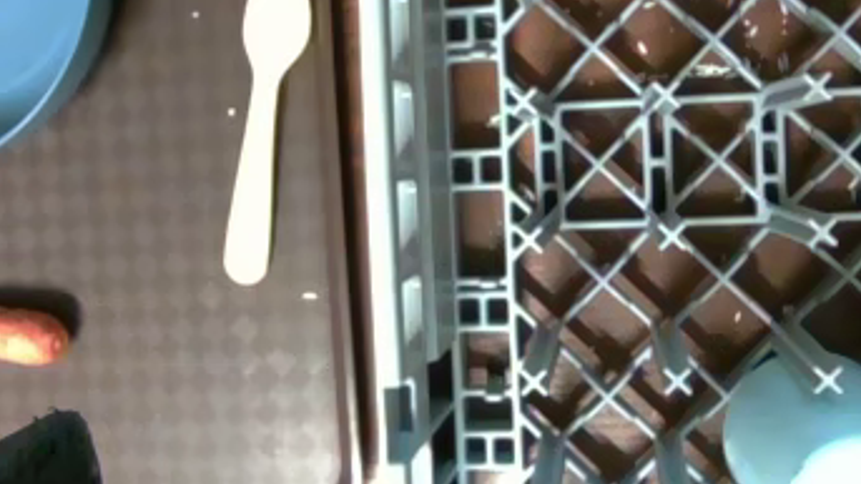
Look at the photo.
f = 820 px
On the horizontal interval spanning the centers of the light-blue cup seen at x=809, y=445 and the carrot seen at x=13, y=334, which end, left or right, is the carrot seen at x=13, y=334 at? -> left
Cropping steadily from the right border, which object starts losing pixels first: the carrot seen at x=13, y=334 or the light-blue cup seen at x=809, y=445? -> the light-blue cup
